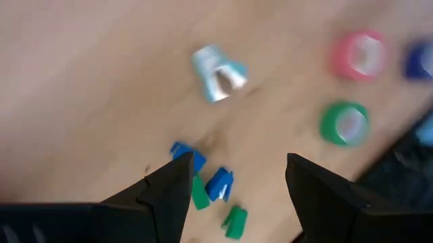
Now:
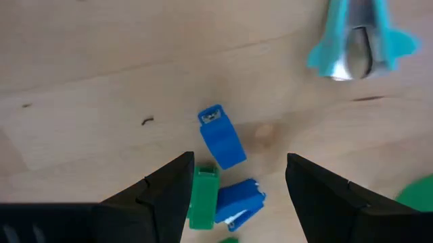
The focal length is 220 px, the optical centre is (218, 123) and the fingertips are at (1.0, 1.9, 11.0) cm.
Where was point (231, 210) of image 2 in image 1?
[218, 188]
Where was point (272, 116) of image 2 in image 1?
[209, 129]
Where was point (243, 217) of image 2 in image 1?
[227, 189]
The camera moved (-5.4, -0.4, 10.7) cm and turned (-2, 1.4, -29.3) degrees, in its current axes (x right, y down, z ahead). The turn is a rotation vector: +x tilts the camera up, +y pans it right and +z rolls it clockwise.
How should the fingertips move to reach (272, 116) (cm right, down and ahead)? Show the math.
Match in image 1: (209, 129)
Lens distortion: small
With the camera's turn undone = (209, 129) rotated by (2, -1.4, 29.3) degrees = (204, 115)
Disparity in x = 204 - 272 = -68 px
Pixels from centre = 204 - 218 = -14 px
Depth = (focal length · move right - pixels from centre · move ahead) / disparity = (220 · (-5.4) - (-14) · 10.7) / (-68) = (-1188 - (-149.8)) / (-68) = -1038.2 / (-68) = 15.3 cm
Right of the camera = (x - centre x) · depth / focal length = (272 - 218) · 15.3 / 220 = 3.8 cm
Down from the camera = (y - centre y) · depth / focal length = (116 - 123) · 15.3 / 220 = -0.5 cm
From the fingertips = (right, down, depth) - fingertips = (3.8, -0.5, 15.3) - (1.0, 1.9, 11.0) = (2.8, -2.4, 4.3) cm
Would the fingertips close on that exact spot? no
